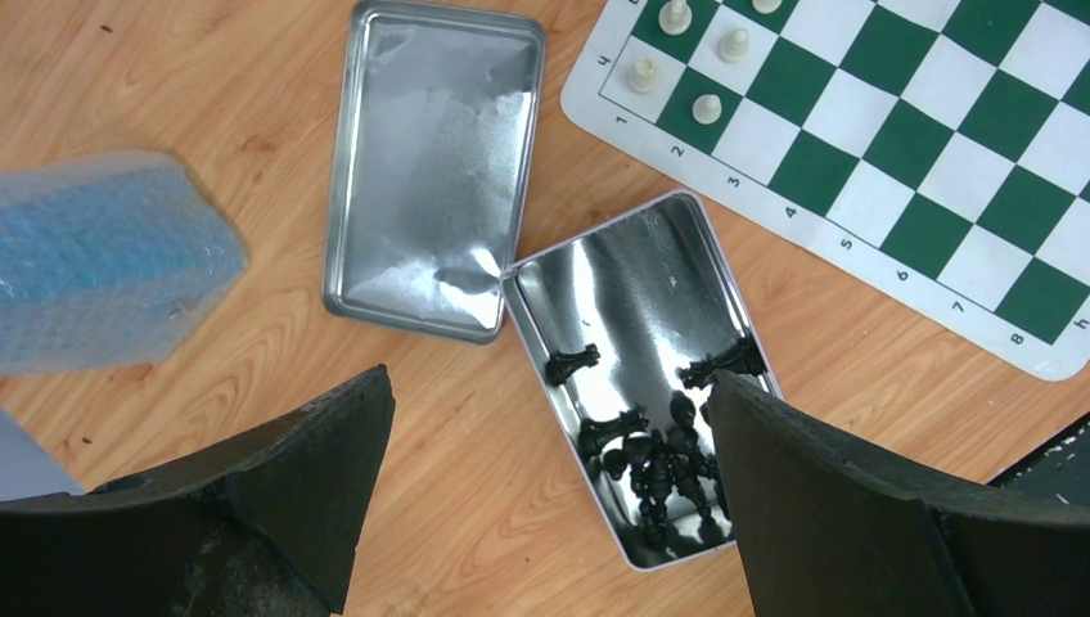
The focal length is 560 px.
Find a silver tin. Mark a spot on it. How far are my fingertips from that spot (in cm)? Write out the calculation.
Where the fingertips would meet: at (549, 379), depth ≈ 14.9 cm
Silver tin: at (444, 63), depth ≈ 33.1 cm
Ahead = object depth - fingertip depth = 33.1 - 14.9 = 18.2 cm
Right of the fingertips ≈ -6.5 cm
Down from the fingertips ≈ -16.7 cm
Total distance = √(ahead² + right² + down²) = √(18.2² + (-6.5)² + (-16.7)²) = 25.5 cm
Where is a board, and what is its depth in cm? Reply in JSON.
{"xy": [895, 147], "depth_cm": 30.9}
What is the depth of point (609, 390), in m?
0.349
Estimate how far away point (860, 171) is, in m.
0.313
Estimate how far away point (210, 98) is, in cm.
35.5
